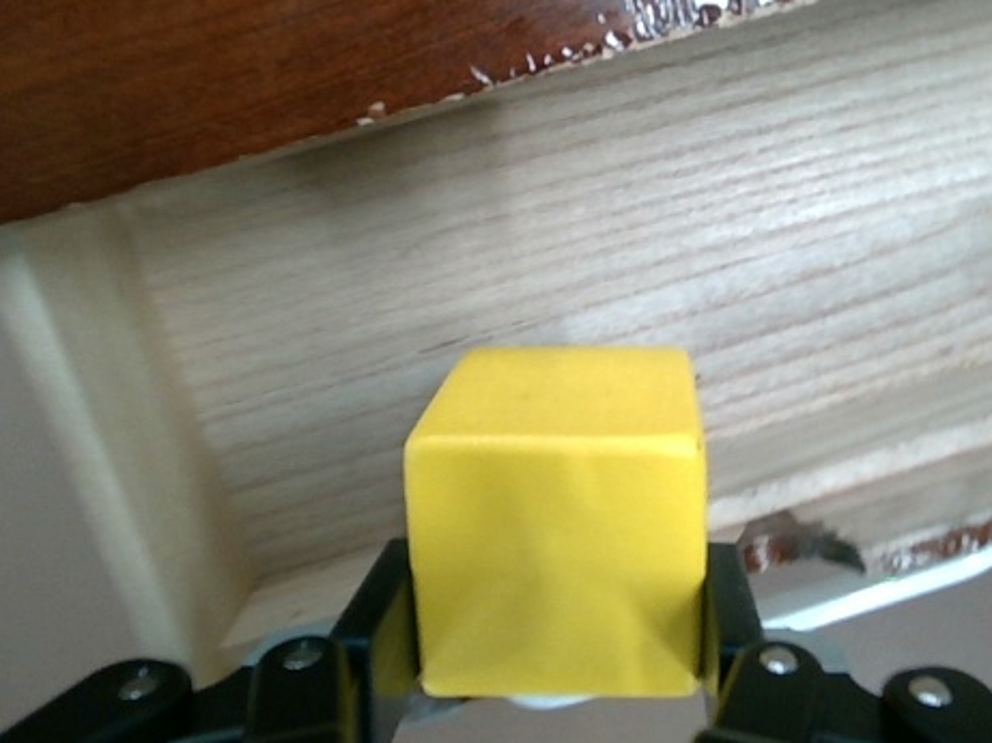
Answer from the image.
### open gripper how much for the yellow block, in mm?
50 millimeters

